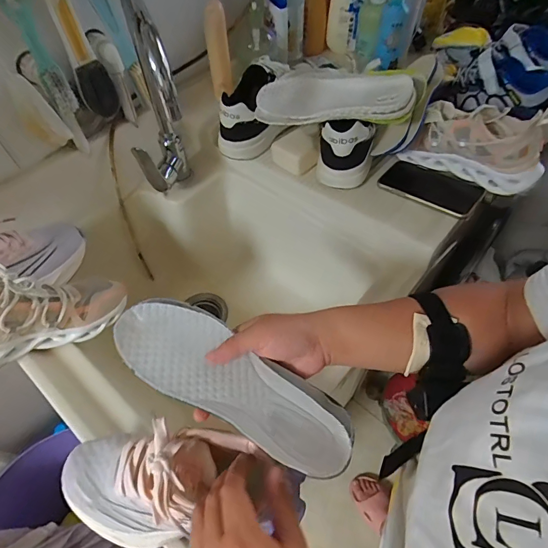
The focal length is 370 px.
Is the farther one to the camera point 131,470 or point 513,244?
point 513,244

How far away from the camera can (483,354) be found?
1.153 ft

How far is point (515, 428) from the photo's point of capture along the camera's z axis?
0.227 meters

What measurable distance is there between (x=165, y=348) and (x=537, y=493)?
0.924 feet

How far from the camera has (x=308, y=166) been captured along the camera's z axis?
2.172 ft

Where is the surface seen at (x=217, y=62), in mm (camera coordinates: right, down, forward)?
(-110, -409, 721)

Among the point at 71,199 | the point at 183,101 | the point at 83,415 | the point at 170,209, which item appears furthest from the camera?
the point at 183,101

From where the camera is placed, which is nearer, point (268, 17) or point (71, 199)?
point (71, 199)

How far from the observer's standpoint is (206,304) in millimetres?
857

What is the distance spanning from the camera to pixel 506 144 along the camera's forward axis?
20.80 inches

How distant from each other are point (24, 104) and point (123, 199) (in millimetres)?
211

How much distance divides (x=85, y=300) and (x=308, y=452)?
38.2 centimetres

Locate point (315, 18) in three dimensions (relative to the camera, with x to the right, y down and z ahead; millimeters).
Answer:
(96, -594, 868)

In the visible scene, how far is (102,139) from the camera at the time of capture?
685 millimetres

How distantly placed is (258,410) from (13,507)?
3.279ft

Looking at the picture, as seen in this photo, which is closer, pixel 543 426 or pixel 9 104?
pixel 543 426

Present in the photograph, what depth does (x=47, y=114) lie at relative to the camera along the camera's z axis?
547 mm

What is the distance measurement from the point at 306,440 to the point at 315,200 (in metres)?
0.436

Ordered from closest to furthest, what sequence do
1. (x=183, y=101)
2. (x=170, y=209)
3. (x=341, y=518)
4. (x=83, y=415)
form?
(x=83, y=415), (x=170, y=209), (x=183, y=101), (x=341, y=518)

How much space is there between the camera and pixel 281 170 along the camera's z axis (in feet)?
2.251

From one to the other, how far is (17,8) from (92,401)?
0.511 m

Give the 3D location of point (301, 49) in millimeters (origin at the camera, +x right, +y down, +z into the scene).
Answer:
(64, -523, 870)

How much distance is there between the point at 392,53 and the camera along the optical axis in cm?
80.3
